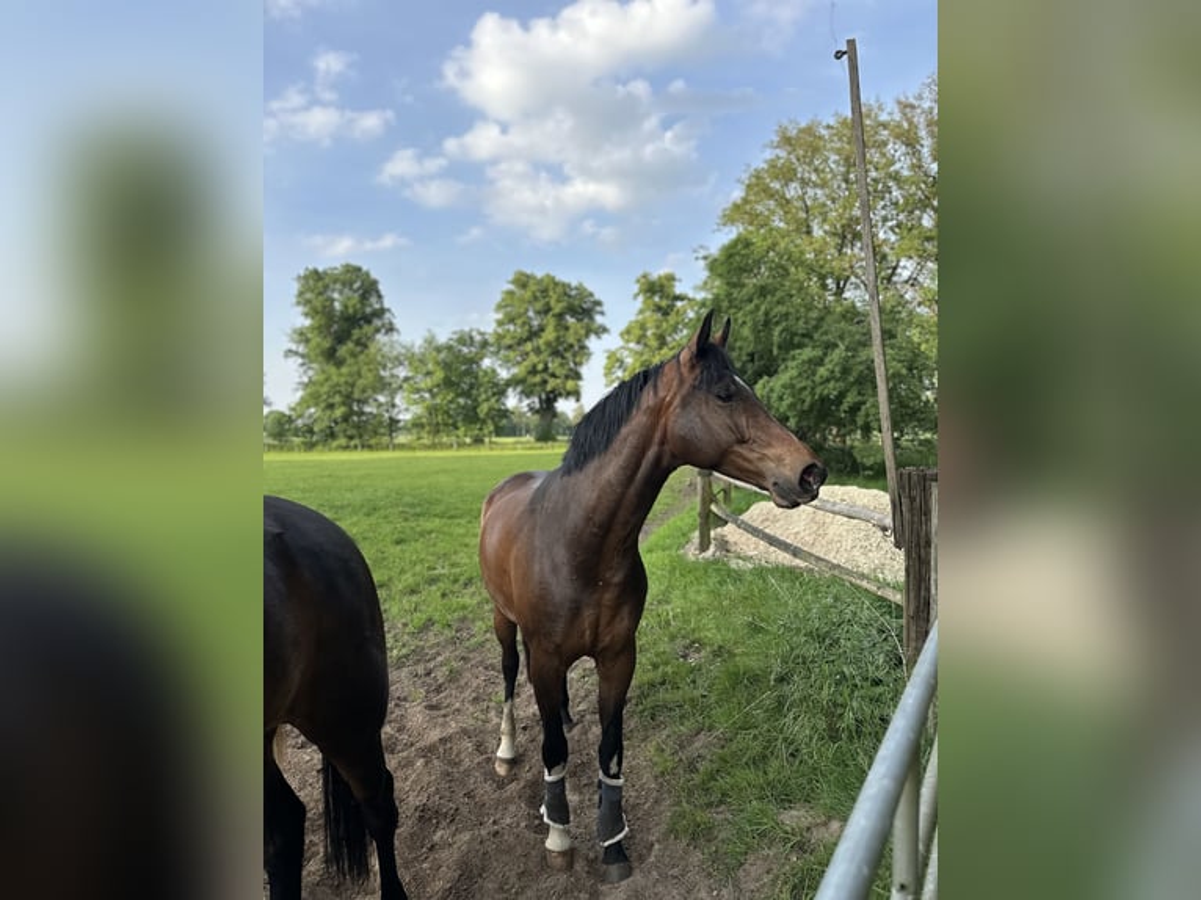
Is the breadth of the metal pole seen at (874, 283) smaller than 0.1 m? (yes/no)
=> yes
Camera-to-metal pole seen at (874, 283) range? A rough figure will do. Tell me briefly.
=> Looks like 4.4 m.
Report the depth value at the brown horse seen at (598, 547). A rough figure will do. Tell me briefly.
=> Roughly 2.9 m.
